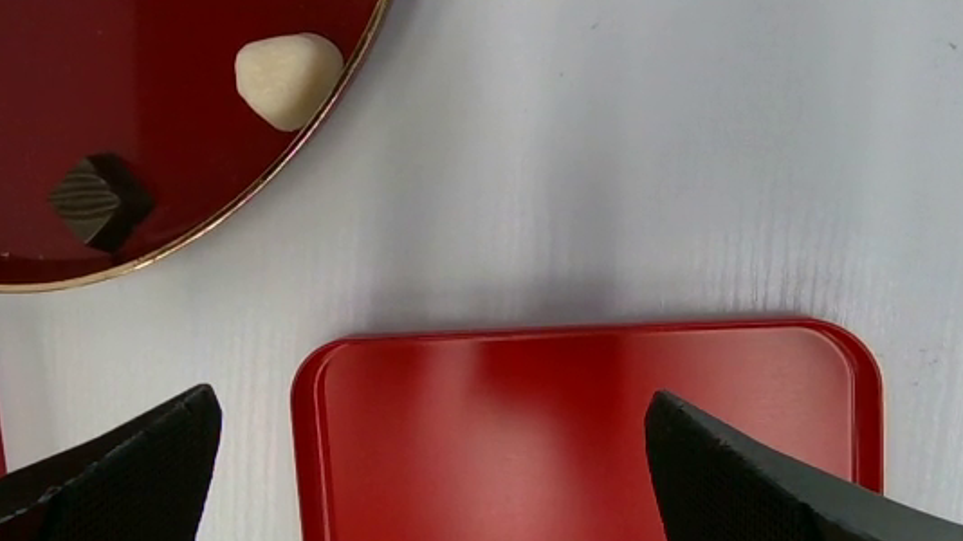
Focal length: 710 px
Query: To push the plate @ [49, 29] aside, should the gripper travel along the left or right part of the frame?
Result: Left
Query: Once the photo is flipped left to right, which side of the frame holds the plate @ [49, 29], right or left?
Result: Right
